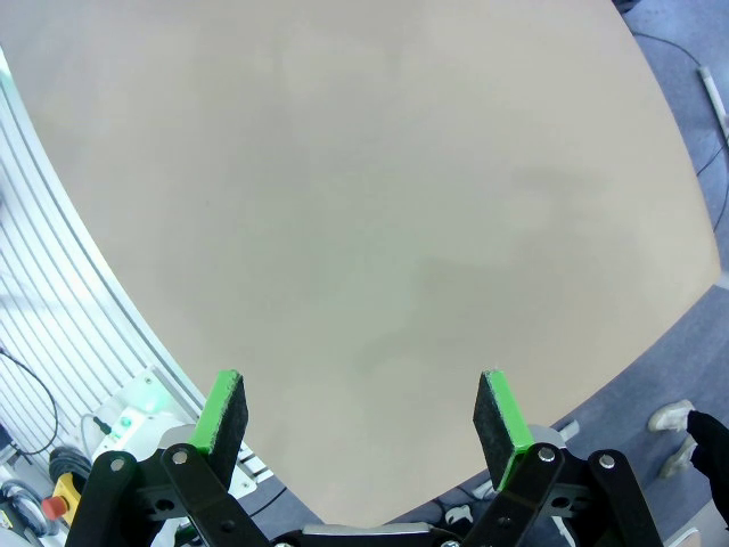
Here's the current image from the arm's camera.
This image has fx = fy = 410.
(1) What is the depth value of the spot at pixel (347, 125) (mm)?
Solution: 351mm
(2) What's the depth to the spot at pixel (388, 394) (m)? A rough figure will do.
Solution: 0.41m
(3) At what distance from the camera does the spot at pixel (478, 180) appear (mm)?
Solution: 369mm
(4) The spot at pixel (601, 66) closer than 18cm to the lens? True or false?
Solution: false
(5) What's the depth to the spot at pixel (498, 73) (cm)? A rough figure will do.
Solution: 35cm
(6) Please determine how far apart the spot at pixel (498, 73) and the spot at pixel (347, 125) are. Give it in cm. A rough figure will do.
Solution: 15cm
